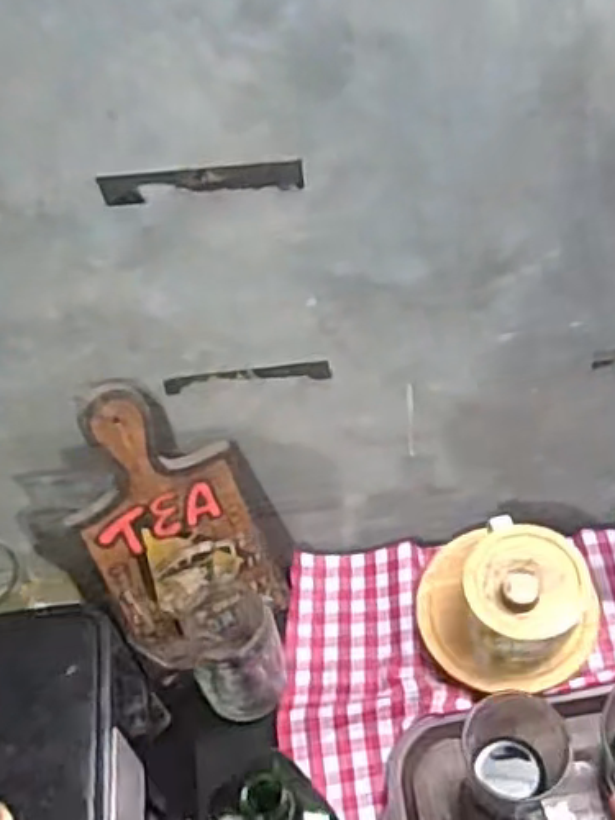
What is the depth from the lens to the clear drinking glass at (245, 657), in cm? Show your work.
Edges: (245, 592), (244, 723)
True size across the line of sight ≈ 11.0 cm
Apparent size = √((245 − 244)² + (723 − 592)²) = 131 px
Focal length ≈ 930 px
Depth = focal length × true size ÷ apparent size = 930 × 11.0 ÷ 131 = 78.1 cm
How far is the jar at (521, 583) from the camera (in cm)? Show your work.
Edges: (529, 524), (529, 667)
True size across the line of sight ≈ 11.8 cm
Apparent size = 667 − 524 = 143 px
Depth = focal length × true size ÷ apparent size = 930 × 11.8 ÷ 143 = 76.7 cm
